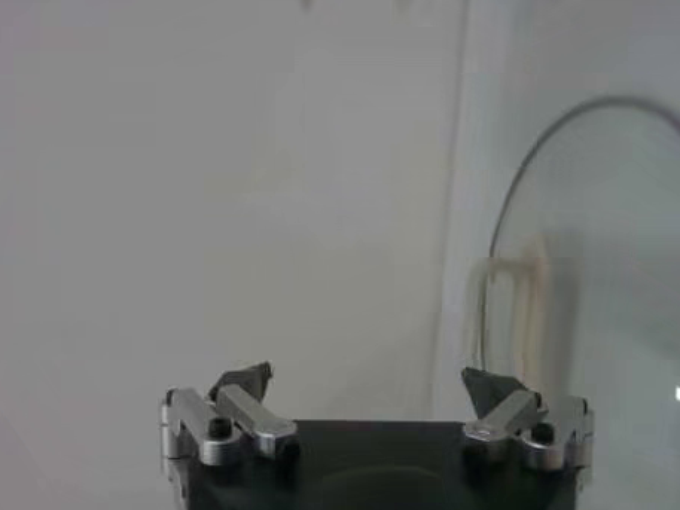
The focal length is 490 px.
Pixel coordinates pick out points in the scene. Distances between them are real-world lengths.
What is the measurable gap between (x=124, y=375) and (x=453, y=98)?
537 mm

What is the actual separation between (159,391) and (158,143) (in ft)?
1.024

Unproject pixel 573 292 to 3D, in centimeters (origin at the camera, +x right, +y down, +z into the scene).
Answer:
(14.3, 2.3, 29.5)

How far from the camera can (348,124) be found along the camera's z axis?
59.3 cm

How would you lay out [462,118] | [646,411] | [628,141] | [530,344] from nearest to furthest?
[646,411] < [628,141] < [530,344] < [462,118]

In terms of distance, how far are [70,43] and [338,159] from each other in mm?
338

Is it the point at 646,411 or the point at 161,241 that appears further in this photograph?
the point at 161,241

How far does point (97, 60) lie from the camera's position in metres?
0.573

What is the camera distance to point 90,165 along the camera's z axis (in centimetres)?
58.8

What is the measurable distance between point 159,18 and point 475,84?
1.217ft

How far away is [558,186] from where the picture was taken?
329mm

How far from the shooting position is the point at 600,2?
0.972 ft

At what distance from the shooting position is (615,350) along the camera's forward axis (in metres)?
0.260

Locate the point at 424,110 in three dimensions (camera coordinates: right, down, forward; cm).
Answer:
(10.3, -17.5, 59.2)

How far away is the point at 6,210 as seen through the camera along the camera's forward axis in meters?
0.590

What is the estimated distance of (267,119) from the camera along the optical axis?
0.590 meters

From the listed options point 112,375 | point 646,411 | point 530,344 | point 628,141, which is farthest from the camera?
point 112,375

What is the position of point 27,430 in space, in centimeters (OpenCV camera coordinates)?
(-40.2, 22.6, 63.1)

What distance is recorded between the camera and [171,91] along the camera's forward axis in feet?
1.909

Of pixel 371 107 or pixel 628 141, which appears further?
pixel 371 107

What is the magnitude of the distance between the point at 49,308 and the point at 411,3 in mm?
577

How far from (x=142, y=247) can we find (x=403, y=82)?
377 mm

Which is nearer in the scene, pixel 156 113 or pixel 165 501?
pixel 156 113
